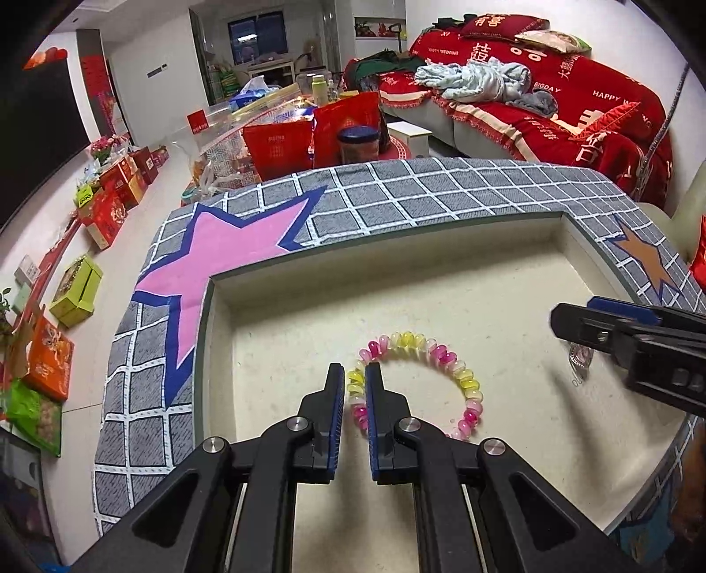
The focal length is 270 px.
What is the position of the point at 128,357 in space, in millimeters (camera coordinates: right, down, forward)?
(-181, 44, 157)

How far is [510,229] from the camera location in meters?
0.179

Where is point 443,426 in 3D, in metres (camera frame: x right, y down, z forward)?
(0.044, 0.063, 0.122)

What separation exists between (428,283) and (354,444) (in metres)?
0.113

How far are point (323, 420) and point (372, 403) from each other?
1.9 cm

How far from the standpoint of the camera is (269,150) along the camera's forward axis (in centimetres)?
51.5

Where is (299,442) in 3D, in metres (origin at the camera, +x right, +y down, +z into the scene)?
(-0.016, 0.041, 0.070)

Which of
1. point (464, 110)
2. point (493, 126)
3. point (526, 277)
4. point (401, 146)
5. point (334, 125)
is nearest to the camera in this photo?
point (526, 277)

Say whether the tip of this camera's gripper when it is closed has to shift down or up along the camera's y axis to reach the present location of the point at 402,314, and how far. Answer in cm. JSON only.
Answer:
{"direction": "up", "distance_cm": 2.7}

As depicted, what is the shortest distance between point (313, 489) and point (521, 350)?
14.1 cm

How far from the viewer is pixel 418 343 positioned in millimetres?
144

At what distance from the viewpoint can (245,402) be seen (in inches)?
5.44

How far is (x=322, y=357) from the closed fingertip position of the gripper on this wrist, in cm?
2.9

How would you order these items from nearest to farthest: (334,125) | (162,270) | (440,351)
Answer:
(440,351), (162,270), (334,125)

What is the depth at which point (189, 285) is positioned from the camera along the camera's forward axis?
0.654 feet

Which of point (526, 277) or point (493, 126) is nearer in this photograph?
point (526, 277)

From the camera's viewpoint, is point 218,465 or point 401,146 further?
point 401,146

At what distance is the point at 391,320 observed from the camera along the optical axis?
16.4cm

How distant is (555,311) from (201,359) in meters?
0.188

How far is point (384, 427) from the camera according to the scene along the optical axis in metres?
0.077

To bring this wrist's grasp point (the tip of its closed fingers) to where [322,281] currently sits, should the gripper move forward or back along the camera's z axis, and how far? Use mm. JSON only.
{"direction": "forward", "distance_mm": 40}

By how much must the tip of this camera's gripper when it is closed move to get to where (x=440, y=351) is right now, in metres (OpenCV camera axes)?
(0.045, -0.008, 0.010)

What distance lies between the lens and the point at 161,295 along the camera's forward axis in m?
0.195

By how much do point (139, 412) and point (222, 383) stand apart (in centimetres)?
8.0

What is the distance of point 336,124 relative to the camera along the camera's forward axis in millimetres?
536

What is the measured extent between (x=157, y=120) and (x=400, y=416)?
4.801 meters

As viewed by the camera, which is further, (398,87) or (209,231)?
(398,87)
